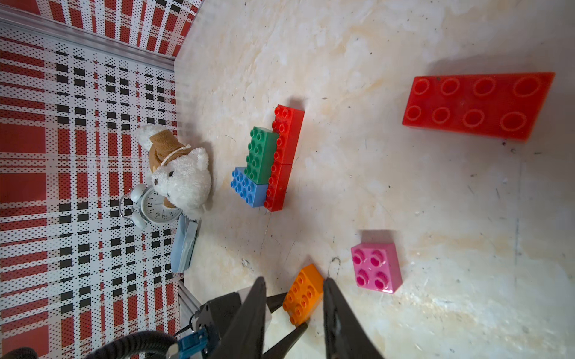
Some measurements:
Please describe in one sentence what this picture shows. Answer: The picture shows a robotic gripper above a pale, marked surface with several colourful toy building bricks, beside a red and white checked area holding a few other items, including a soft toy.
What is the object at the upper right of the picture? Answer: It is a red toy building brick.
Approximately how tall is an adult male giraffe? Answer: An adult male giraffe is typically about five to five and a half metres tall.
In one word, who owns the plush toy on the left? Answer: Unknown.
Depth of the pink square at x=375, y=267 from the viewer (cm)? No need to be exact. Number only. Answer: 16
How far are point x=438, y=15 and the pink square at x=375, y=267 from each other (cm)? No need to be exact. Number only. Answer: 18
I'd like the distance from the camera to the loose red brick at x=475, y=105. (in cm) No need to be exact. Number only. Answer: 12
